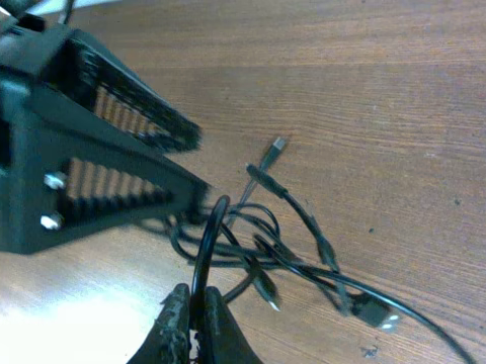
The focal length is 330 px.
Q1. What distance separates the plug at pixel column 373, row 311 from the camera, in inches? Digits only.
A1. 13.0

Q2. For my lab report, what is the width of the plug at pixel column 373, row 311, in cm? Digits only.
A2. 2.7

